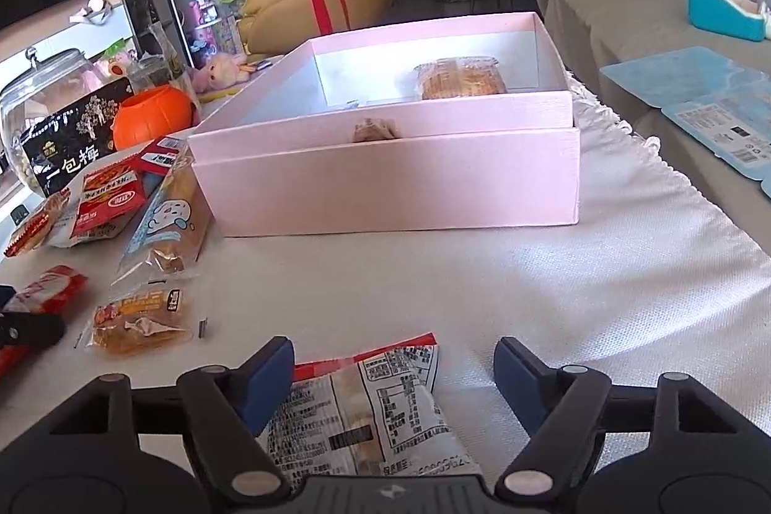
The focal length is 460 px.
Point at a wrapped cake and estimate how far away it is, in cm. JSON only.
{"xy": [460, 78], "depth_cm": 29.9}
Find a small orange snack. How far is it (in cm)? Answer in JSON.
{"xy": [145, 317], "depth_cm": 19.9}
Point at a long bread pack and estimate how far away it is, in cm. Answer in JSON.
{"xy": [169, 217], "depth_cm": 24.1}
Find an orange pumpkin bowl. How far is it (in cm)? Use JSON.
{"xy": [150, 118], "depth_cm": 63.6}
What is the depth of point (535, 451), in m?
0.064
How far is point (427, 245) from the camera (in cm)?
22.4
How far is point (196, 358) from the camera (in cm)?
19.1
